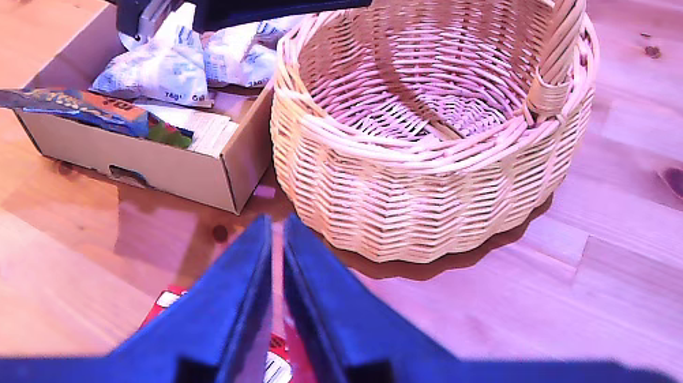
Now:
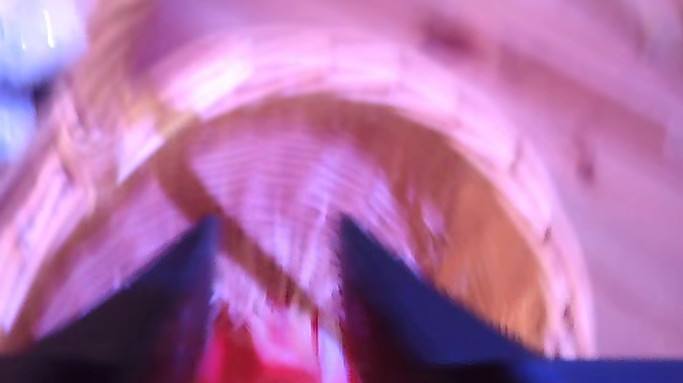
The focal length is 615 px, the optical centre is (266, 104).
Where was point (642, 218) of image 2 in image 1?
out of view
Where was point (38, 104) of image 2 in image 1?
hidden
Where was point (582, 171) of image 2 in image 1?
[647, 58]
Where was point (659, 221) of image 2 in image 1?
out of view
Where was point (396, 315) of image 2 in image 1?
on the gripper
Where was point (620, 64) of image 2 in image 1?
out of view
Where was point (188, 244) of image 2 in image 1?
on the gripper
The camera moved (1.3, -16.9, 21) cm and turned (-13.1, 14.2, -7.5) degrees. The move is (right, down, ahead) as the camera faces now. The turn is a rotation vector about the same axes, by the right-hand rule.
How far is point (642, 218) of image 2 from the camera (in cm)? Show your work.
Same point in image 1: out of view, so can't triangulate
Estimated depth ≈ 34.8 cm
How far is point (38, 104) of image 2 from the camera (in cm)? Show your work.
Same point in image 1: hidden, so can't triangulate
Estimated depth ≈ 29.5 cm
